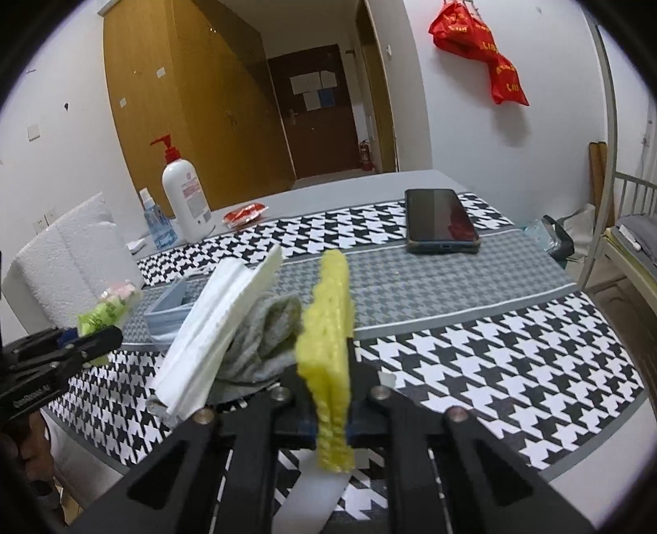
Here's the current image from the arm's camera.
Which one is more distant from the lens: the point at 529,172 or the houndstooth table at 513,370?
=> That would be the point at 529,172.
Work out how far the houndstooth table at 513,370 is from the point at 303,436.
=> Around 13.3 centimeters, point to point.
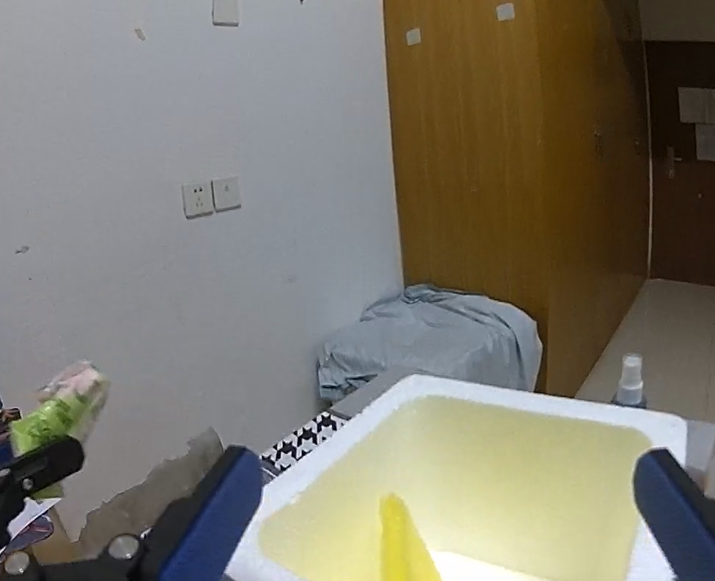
Which one is more distant from the lens: the point at 652,560 or the point at 320,119?
=> That would be the point at 320,119.
Work out how far the point at 652,560 is from the point at 351,291.
=> Around 145.0 centimeters, point to point.
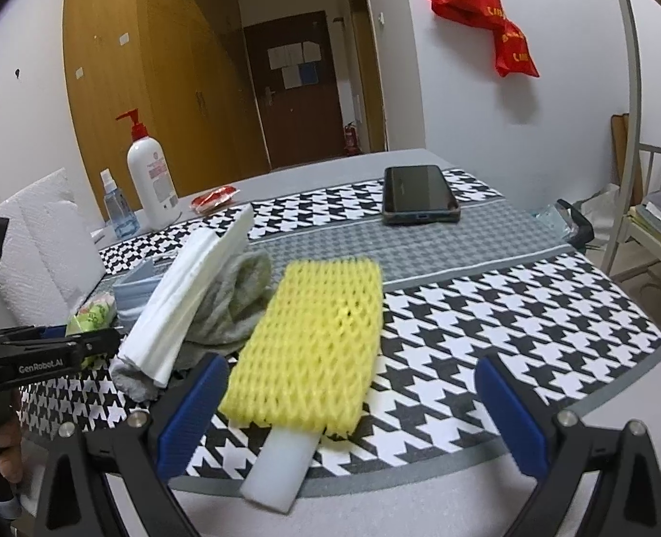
Which one is more distant from the lens: the white tissue at 181,299 or the black phone at 421,195?
=> That would be the black phone.
Work out how far the grey cloth at 239,299 is from the point at 316,417.
=> Around 8.9 centimeters, point to point.
